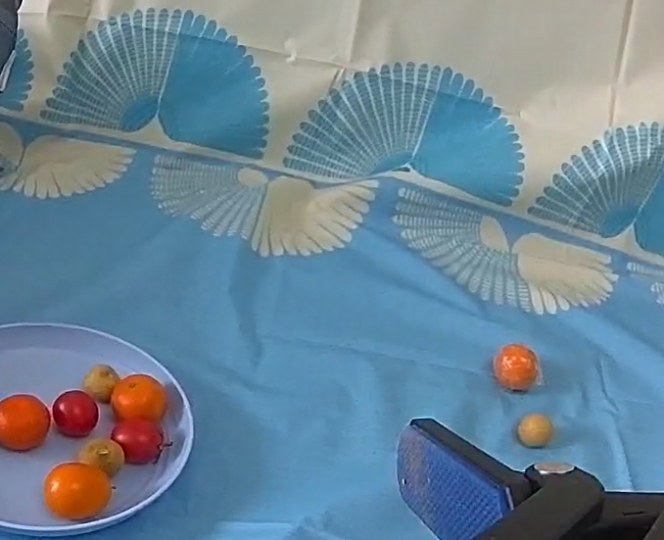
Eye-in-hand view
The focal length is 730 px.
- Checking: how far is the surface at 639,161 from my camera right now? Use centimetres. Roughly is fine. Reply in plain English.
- Somewhere near 79 centimetres.
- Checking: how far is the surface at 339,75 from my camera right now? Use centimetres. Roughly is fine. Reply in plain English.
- Somewhere near 82 centimetres.
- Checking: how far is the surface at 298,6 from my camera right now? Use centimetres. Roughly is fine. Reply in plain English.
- Somewhere near 79 centimetres.
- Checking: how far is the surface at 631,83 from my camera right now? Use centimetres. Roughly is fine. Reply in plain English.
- Somewhere near 80 centimetres.
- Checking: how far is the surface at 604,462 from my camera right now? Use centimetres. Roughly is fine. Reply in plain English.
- Somewhere near 56 centimetres.
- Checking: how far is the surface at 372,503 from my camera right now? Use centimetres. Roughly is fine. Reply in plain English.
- Somewhere near 47 centimetres.
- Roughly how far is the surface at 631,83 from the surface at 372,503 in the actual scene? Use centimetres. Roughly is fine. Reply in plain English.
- Around 60 centimetres.
